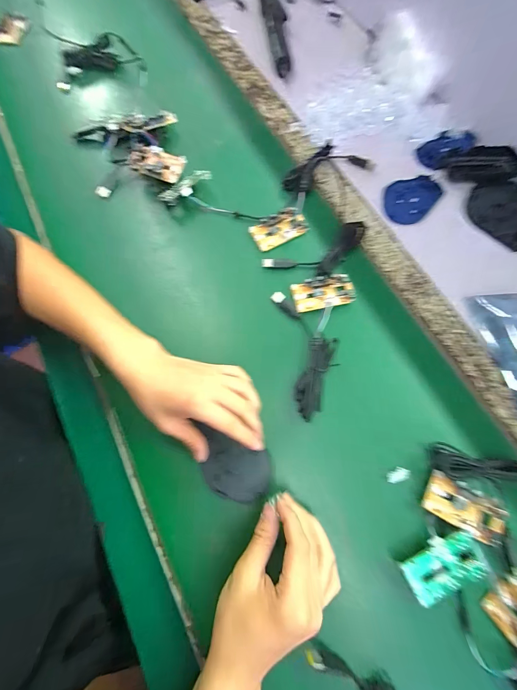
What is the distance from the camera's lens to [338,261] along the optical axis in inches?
15.56

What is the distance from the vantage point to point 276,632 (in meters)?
0.213

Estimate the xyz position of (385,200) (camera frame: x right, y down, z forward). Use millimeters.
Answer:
(200, -229, 449)

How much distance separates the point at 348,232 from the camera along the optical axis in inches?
16.40

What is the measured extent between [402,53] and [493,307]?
0.473m

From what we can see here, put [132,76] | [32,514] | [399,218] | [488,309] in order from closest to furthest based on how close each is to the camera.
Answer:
[32,514] → [488,309] → [399,218] → [132,76]

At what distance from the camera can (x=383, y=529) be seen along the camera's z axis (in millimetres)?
319

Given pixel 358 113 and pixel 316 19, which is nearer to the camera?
pixel 358 113

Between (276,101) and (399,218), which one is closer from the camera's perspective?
(399,218)

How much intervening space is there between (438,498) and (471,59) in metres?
0.651

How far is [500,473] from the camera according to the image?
0.317m

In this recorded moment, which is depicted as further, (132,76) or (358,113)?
(132,76)

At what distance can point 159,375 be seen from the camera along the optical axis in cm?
29.7

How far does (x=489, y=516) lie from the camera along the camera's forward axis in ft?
1.002

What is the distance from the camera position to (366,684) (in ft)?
0.902

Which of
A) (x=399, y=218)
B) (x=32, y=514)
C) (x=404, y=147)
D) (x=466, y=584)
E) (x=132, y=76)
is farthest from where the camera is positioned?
(x=132, y=76)

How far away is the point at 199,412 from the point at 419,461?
0.258m

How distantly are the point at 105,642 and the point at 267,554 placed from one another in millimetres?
221

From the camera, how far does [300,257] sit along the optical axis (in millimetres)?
409

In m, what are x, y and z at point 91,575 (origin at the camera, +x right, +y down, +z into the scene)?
(-0.177, 0.244, 0.300)

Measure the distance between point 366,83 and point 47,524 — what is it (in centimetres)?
81.0

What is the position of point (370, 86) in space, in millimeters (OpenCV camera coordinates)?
(208, -480, 526)

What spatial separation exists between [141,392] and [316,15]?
2.782ft
